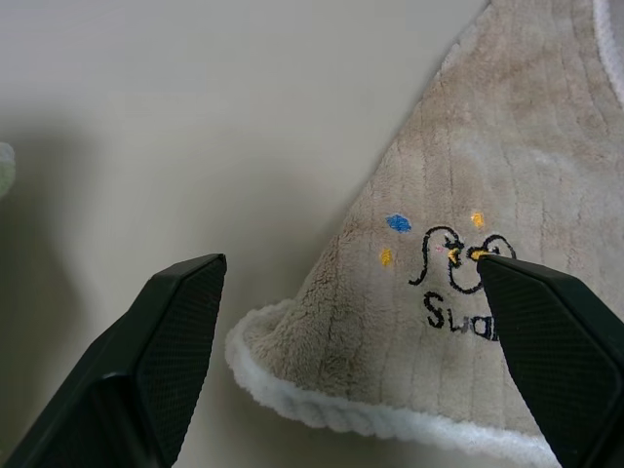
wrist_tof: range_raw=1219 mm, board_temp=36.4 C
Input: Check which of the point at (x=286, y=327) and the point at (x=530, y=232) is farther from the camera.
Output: The point at (x=530, y=232)
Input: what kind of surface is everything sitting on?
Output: A plain, smooth, pale grey surface.
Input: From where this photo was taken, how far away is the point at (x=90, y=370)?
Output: 5.7 cm
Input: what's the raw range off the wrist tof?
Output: The wrist ToF raw range is 1219 mm.
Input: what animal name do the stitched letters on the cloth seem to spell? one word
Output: Swan
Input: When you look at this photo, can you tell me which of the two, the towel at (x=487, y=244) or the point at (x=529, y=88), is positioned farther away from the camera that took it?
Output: The point at (x=529, y=88)
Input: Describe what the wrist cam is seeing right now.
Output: A beige fuzzy cloth with a white edge lies on a plain pale surface, with some embroidery on it. Two dark gripper fingers come in from the bottom left and bottom right, and the right one covers part of the cloth. A bit of something pale green shows at the left edge.
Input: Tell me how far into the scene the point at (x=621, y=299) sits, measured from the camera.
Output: 14.9 cm
